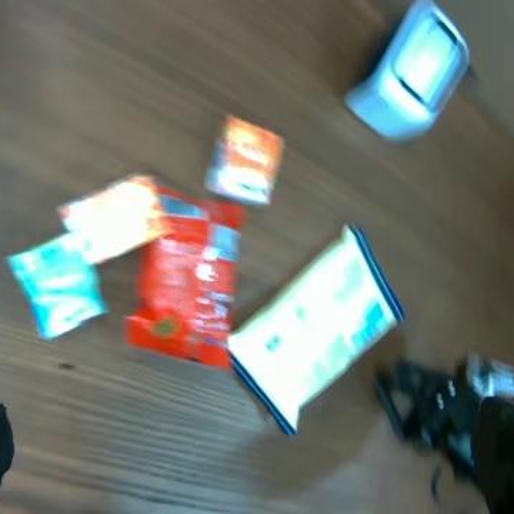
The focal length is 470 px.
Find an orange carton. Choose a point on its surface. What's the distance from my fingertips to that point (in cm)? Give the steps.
Where the fingertips would meet: at (237, 422), depth ≈ 9.5 cm
Orange carton: at (249, 147), depth ≈ 45.3 cm
Ahead = object depth - fingertip depth = 45.3 - 9.5 = 35.8 cm
Right of the fingertips ≈ 0.8 cm
Down from the fingertips ≈ -14.2 cm
Straight-line distance = √(ahead² + right² + down²) = √(35.8² + 0.8² + (-14.2)²) = 38.5 cm
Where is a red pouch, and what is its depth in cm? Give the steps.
Location: (179, 326)
Edge pixels: (175, 355), (211, 201)
Span in the image = √((211 - 175)² + (355 - 201)²) = 158 px
Actual span ≈ 14.6 cm
Depth = focal length × actual span / span in the image = 470 × 14.6 / 158 = 43.4 cm
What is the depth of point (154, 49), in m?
0.433
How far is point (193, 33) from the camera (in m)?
0.452
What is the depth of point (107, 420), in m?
0.417
